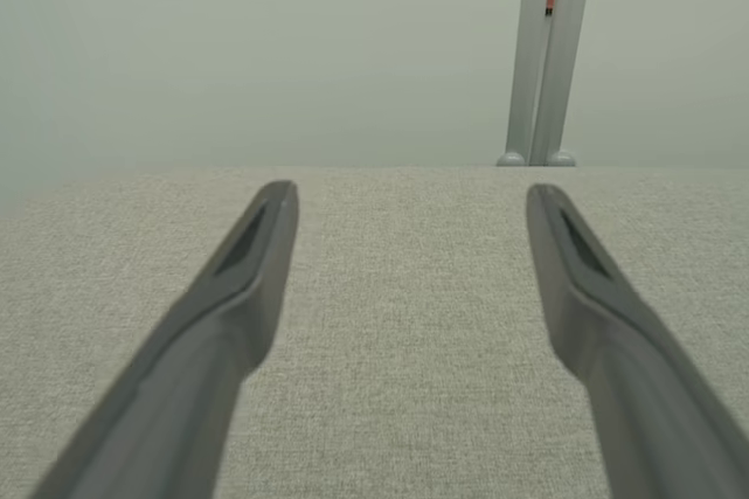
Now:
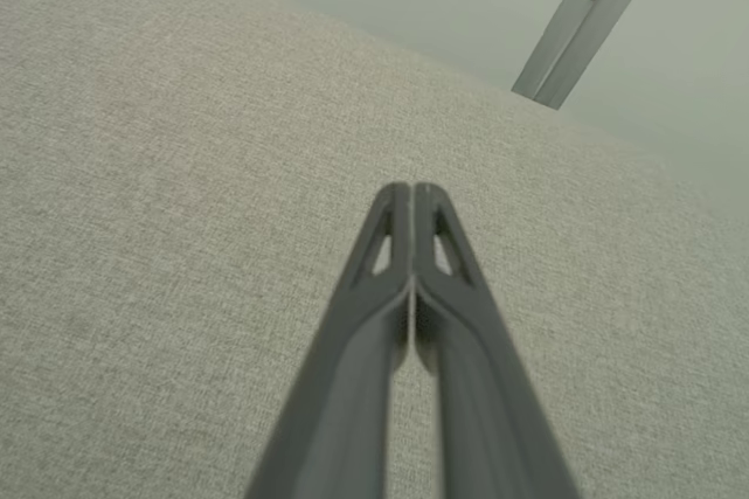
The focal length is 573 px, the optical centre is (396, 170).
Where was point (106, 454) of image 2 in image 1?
out of view
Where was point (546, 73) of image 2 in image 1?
[531, 119]
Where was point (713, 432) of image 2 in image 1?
out of view
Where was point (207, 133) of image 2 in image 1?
hidden
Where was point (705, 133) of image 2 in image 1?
[714, 113]
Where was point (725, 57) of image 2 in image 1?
[697, 36]
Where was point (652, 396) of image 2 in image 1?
hidden
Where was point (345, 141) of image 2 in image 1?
[320, 312]
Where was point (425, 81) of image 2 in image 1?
[394, 201]
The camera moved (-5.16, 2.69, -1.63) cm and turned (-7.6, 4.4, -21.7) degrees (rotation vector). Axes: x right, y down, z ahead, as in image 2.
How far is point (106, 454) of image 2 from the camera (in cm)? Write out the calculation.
Same point in image 1: out of view, so can't triangulate
Depth ≈ 16.7 cm
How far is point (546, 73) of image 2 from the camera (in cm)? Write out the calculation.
Same point in image 1: (531, 119)
Lens distortion: small
Without the rotation = (531, 119) rotated by (7.6, -4.4, 21.7) degrees = (511, 90)
Parallax in x = 511 − 546 = -35 px
Pixels from centre = 511 − 396 = 115 px
Depth = (focal length × move right − pixels from centre × move ahead) / parallax = (573 × (-5.16) − 115 × (-1.63)) / (-35) = (-2956.68 − (-187.45)) / (-35) = -2769.23 / (-35) = 79.1 cm
